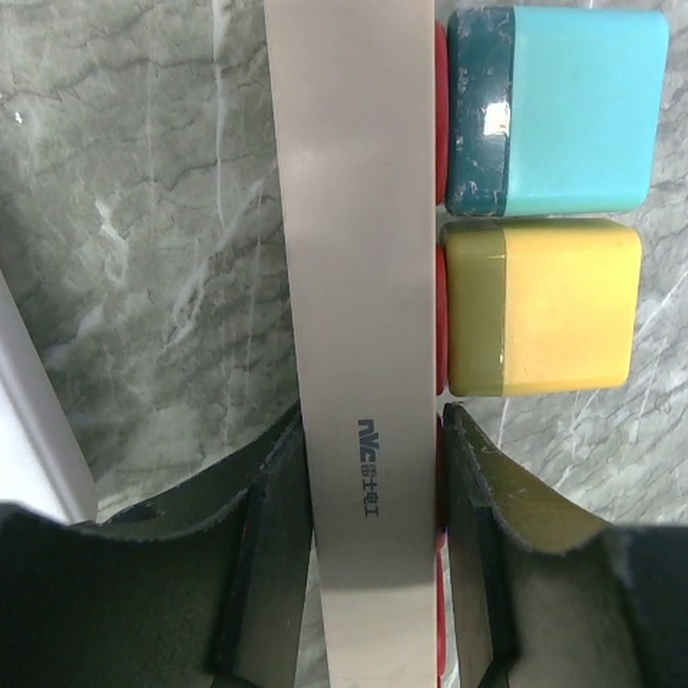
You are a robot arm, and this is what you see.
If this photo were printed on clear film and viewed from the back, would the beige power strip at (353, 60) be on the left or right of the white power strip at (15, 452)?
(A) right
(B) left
B

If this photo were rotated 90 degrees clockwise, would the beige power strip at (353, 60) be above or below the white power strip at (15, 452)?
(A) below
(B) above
A

